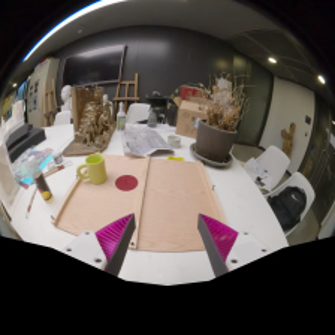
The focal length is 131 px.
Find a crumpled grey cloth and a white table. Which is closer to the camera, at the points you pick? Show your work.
Crumpled grey cloth: at (150, 142), depth ≈ 79.3 cm
White table: at (165, 263), depth ≈ 26.0 cm
Compare the depths: 26.0 < 79.3
Closer: white table
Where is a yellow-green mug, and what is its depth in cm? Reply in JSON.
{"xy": [95, 169], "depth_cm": 41.4}
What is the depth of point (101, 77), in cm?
180.9
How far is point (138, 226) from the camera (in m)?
0.335
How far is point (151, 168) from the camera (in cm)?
59.6
